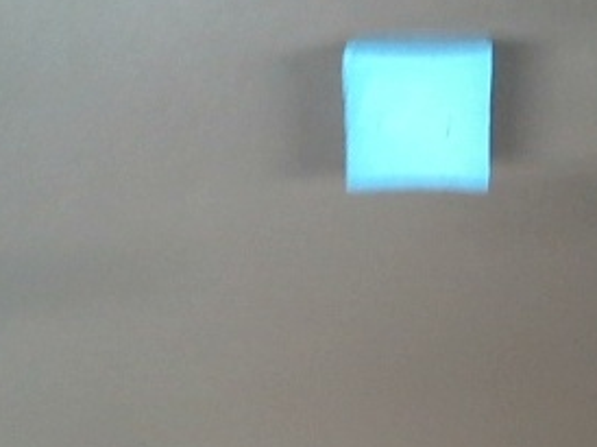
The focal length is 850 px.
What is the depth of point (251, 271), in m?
0.429
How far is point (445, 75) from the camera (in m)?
0.343
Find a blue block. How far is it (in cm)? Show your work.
Location: (415, 94)
Edge pixels: (345, 116), (489, 116)
Span in pixels = 489 - 345 = 144 px
Physical span ~ 5.9 cm
Distance = focal length * physical span / span in pixels = 850 * 5.9 / 144 = 34.8 cm
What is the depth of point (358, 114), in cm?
34.7
